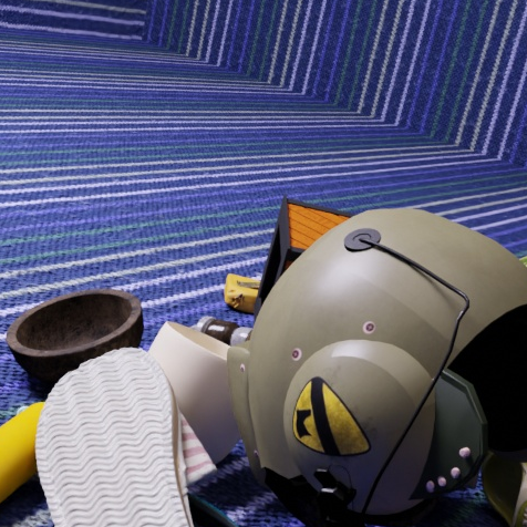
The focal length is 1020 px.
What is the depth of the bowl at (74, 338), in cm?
91.5
